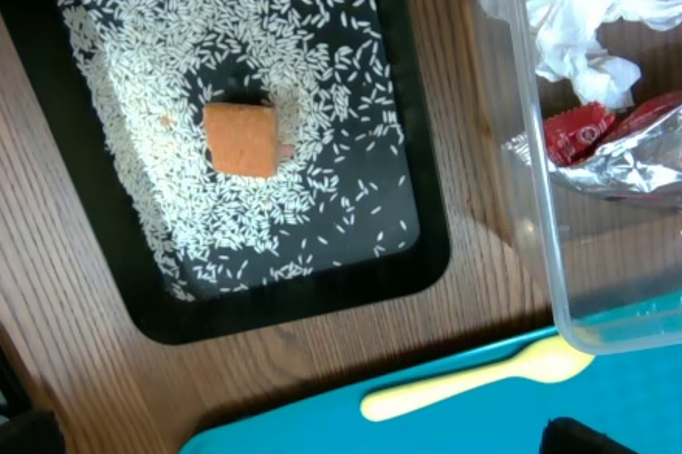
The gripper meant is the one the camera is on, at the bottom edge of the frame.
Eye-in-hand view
**Question:** Which direction and how far sideways to align the fingertips with the black tray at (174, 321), in cm?
**Answer:** Just about 8.0 centimetres to the left.

**Question:** Seen from my wrist camera, is the orange cube above or below my line, and how far, in cm?
**Answer:** Go 1.9 centimetres up.

**Question:** Along the line the hand is pointing, how far ahead of the fingertips does the black tray lie, in cm?
**Answer:** 19.5 centimetres along the approach axis.

**Question:** Test item: indicate whether the orange cube is located left or right of the gripper.
**Answer:** Left, that's it.

